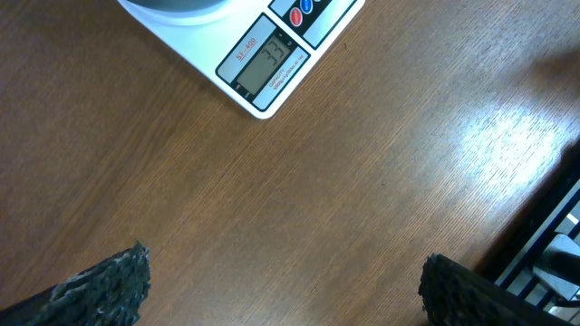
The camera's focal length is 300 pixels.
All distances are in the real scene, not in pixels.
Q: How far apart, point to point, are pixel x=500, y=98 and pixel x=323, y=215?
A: Looks like 0.210 meters.
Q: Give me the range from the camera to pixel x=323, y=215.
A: That's 0.283 meters.
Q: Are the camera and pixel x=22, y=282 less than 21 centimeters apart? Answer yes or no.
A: no
